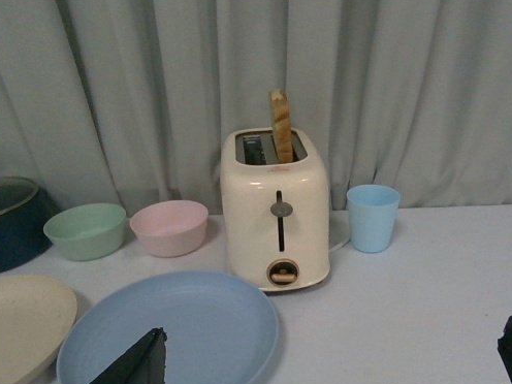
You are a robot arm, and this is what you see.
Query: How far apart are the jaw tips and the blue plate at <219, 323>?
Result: 40.5 cm, roughly.
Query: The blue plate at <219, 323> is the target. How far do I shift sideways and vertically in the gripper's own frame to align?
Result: Go 8.5 cm to the left and 26.3 cm down.
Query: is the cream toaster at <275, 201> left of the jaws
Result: Yes
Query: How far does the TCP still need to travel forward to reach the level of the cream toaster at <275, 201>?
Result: Roughly 34.7 cm ahead of the tips.
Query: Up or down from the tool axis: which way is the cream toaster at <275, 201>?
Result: The gripper should go down.
